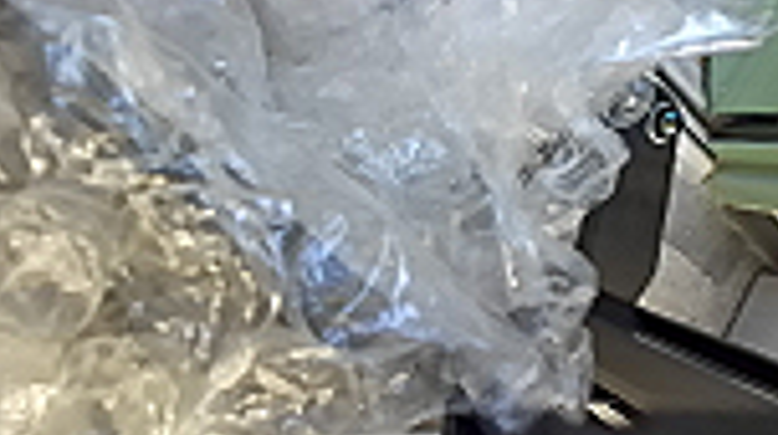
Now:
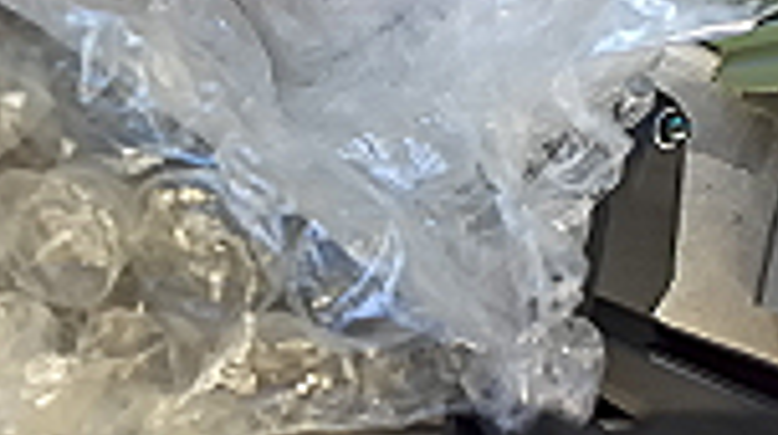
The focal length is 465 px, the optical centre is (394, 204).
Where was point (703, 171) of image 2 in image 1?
[674, 266]
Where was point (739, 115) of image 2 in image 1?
[716, 226]
